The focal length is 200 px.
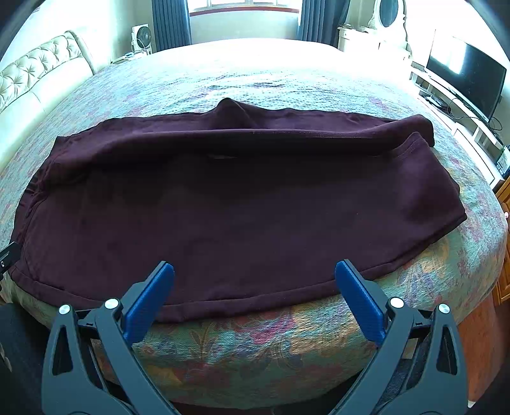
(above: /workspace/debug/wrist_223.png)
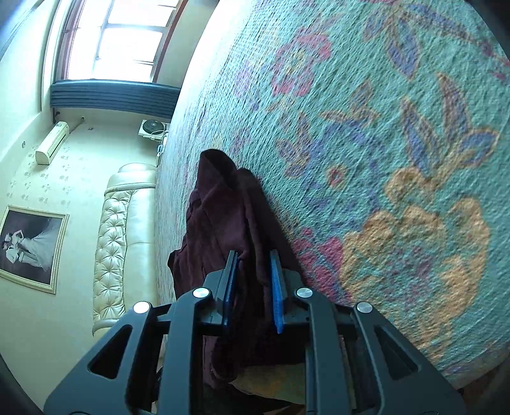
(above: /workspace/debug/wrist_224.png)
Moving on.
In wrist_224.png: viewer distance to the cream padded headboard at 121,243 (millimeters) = 1393
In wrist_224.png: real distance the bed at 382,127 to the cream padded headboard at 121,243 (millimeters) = 1814
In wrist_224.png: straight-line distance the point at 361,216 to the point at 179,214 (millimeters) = 516
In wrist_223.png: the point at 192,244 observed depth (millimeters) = 156
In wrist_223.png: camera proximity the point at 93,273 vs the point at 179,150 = point at 93,273
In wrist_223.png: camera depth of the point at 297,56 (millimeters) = 587
